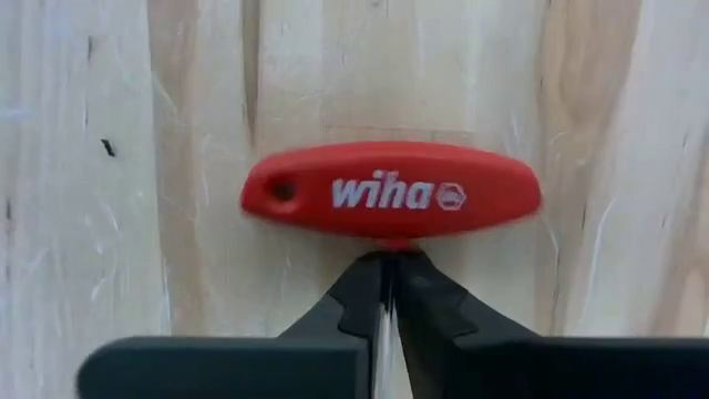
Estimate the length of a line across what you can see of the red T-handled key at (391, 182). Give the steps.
Real size ≈ 2.1 cm
Edge pixels: (391, 142), (391, 239)
Size in the image = 239 - 142 = 97 px
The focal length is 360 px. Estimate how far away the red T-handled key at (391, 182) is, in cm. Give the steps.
Distance from the camera = focal length · real size / size in the image = 360 · 2.1 / 97 = 7.8 cm
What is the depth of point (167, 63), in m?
0.065
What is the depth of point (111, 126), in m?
0.066
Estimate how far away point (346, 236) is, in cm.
7.8
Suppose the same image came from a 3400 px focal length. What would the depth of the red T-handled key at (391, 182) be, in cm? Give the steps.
Distance from the camera = focal length · real size / size in the image = 3400 · 2.1 / 97 = 73.6 cm
